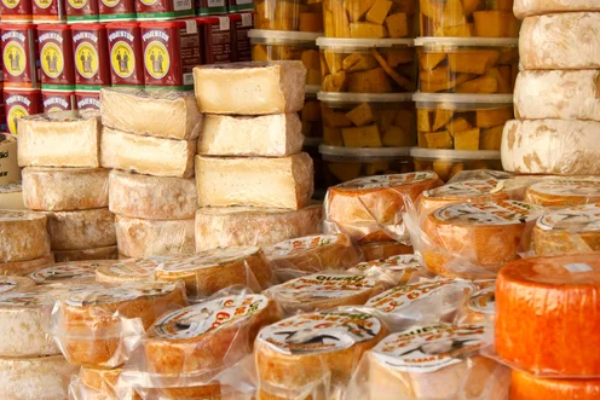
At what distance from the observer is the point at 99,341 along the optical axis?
2090 mm

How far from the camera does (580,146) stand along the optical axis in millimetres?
2573

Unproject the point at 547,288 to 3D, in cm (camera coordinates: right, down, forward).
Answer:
(34, 12, 144)

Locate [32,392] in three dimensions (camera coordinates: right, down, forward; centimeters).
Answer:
(-61, 44, 244)

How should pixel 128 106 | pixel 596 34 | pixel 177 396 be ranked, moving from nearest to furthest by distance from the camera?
pixel 177 396, pixel 596 34, pixel 128 106

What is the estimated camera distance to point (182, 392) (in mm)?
1929

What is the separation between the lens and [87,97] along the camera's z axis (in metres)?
3.59

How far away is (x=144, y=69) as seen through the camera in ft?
11.0

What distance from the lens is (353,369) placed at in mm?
1717

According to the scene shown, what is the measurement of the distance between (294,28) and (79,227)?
0.94 metres

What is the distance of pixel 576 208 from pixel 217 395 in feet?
2.57

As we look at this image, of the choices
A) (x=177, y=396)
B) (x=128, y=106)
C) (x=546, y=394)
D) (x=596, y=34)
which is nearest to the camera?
(x=546, y=394)

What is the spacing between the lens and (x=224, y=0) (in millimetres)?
3489

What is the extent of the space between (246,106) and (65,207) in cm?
71

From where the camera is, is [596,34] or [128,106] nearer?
[596,34]

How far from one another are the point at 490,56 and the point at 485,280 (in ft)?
3.54

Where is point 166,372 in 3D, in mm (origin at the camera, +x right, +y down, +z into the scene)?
(-241, 311, 1912)

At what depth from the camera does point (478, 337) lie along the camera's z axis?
5.43 feet

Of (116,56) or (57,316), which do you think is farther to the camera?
(116,56)

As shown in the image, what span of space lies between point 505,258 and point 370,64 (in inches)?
49.1

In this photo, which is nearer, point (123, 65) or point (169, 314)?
point (169, 314)

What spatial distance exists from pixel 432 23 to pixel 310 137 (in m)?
0.65

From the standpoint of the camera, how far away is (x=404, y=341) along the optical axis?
5.60ft
